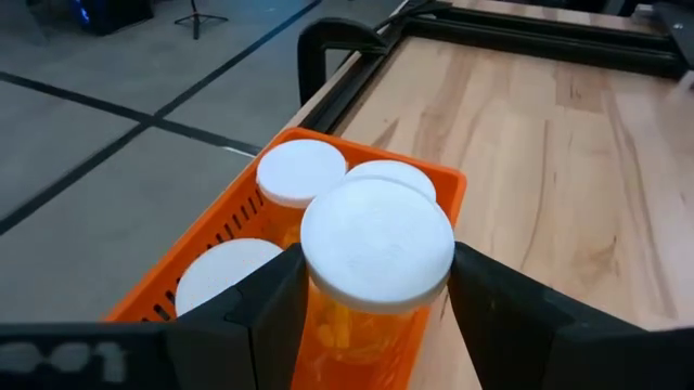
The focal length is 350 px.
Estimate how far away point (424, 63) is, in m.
0.404
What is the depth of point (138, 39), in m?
2.378
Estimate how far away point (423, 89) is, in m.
0.363
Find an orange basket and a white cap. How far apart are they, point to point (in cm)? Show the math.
Orange basket: pixel (234, 218), depth ≈ 18.5 cm
White cap: pixel (376, 231), depth ≈ 9.9 cm
Offset in the image plane ≈ 6.8 cm
Depth offset = 18.5 − 9.9 = 8.6 cm
Total distance = √(offset in the image plane² + depth offset²) = √(6.8² + 8.6²) = 11.0 cm
